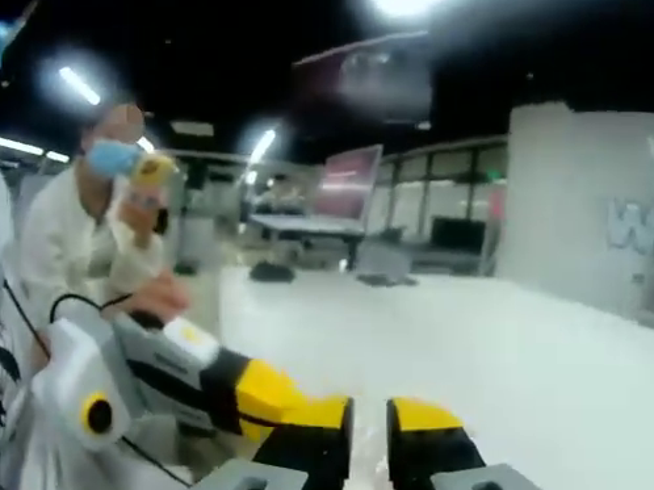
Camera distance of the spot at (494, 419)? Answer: about 17.8cm
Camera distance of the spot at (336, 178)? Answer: about 93.3cm
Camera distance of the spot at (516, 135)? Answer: about 246.7cm
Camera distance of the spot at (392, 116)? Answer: about 70.7cm
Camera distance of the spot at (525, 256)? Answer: about 235.2cm
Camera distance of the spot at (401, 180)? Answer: about 493.8cm
